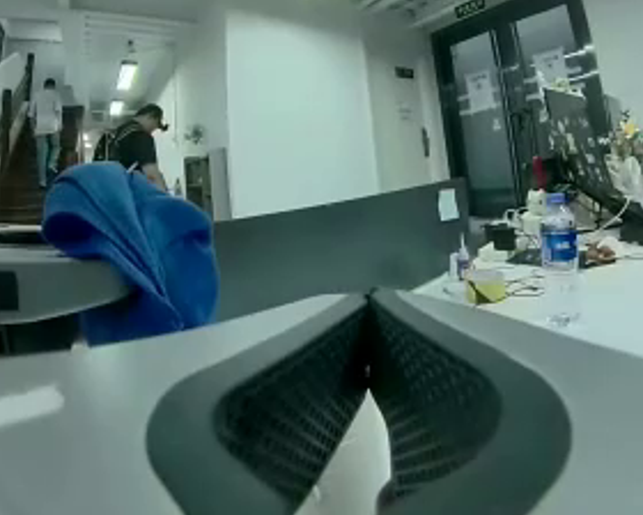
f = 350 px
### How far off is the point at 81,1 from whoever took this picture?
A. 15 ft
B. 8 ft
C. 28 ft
B

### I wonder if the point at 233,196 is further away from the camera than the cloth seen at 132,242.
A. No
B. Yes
B

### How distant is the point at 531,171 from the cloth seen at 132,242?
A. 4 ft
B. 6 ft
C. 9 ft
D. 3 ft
A

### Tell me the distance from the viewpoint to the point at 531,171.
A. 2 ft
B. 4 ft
B

